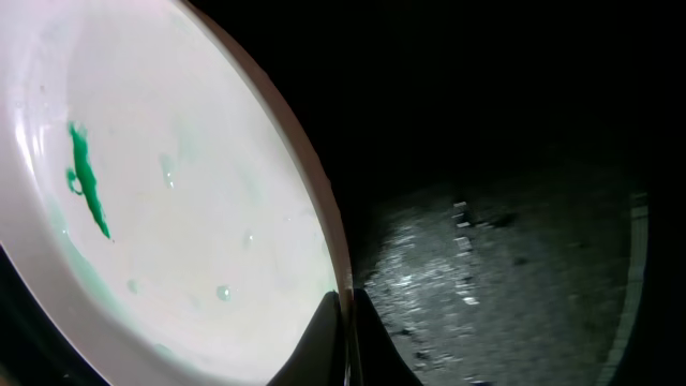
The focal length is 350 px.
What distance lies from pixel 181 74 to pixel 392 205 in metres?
0.081

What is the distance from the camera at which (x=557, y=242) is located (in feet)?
0.337

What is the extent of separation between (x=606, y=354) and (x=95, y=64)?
199 mm

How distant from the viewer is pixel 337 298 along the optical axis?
0.280 feet

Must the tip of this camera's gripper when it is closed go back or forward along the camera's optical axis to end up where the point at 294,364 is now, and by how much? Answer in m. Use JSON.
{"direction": "back", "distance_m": 0.036}

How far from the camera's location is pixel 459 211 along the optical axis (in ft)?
0.359

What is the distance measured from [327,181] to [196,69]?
0.181 ft

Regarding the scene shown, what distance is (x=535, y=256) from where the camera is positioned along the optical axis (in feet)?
0.350

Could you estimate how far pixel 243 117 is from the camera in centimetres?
10.9

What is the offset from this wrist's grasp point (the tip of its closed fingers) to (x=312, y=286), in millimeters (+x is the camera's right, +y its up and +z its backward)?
(-9, 2, -24)

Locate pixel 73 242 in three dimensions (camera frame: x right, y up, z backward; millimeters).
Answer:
(-125, -24, -161)

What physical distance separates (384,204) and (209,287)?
0.257ft

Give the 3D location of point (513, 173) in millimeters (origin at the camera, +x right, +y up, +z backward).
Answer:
(50, 5, -100)

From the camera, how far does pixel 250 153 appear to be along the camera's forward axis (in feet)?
0.368

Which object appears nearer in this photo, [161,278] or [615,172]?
[615,172]

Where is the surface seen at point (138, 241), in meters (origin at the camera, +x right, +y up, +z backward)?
(-0.085, -0.021, -0.145)

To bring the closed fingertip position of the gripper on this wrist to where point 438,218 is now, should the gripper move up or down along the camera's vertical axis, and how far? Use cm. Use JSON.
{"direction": "up", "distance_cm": 2.6}

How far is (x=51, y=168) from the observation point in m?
0.151

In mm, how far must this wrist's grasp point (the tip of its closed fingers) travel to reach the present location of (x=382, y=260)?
35

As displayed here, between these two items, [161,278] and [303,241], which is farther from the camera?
[161,278]

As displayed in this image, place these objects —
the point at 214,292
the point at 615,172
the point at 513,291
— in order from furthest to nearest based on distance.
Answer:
the point at 214,292
the point at 513,291
the point at 615,172

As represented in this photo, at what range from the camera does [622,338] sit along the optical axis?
0.106 meters

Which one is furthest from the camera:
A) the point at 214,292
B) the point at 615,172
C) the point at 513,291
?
the point at 214,292

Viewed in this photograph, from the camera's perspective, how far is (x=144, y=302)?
15.7 cm

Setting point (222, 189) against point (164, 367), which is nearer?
point (222, 189)

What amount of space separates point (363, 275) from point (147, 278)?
96 mm

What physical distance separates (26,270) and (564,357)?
225 mm
